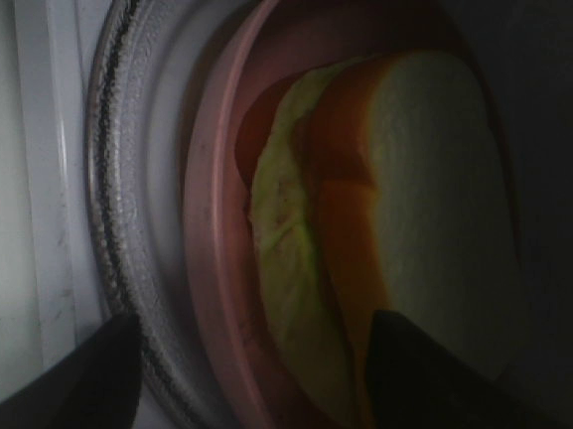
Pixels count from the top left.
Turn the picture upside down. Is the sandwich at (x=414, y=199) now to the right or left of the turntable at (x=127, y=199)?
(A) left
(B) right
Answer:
(A)
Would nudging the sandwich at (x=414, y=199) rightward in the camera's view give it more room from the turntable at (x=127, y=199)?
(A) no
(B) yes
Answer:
(B)
